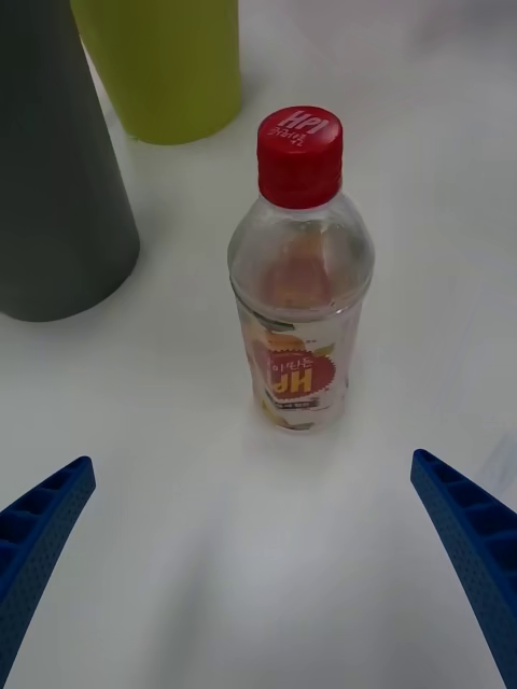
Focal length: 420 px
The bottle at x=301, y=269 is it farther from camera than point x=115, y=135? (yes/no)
no

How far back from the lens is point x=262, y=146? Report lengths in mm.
It's 146 mm away.

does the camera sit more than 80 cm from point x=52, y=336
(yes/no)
no

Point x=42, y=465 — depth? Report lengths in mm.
Depth: 312 mm.

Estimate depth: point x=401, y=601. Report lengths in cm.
The camera is 24.7 cm from point x=401, y=601.

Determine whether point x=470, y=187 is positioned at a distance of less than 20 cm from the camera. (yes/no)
no

